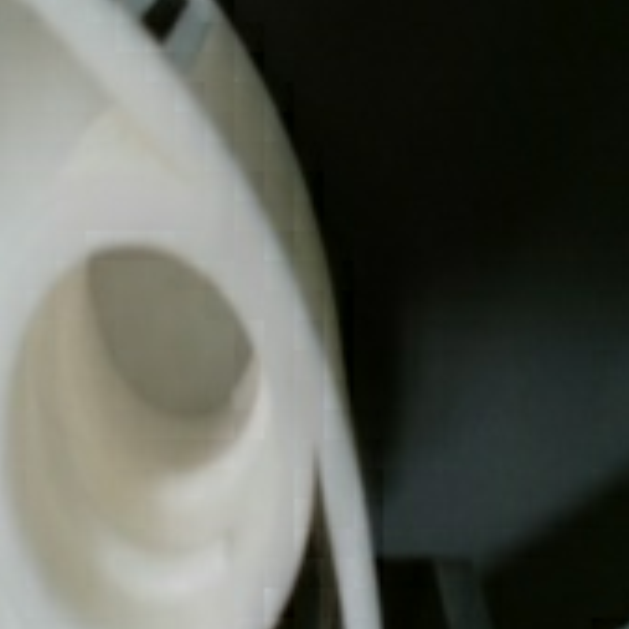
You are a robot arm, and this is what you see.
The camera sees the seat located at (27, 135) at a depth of 0.070 m.
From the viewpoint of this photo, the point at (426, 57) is 0.080 m away.
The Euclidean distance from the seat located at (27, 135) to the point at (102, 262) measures 0.012 m.
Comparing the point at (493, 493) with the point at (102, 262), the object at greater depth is the point at (493, 493).
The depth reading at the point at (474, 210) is 0.086 m.
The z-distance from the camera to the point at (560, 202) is 0.087 m.
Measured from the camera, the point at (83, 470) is 0.080 m away.
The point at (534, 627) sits 0.104 m from the camera.
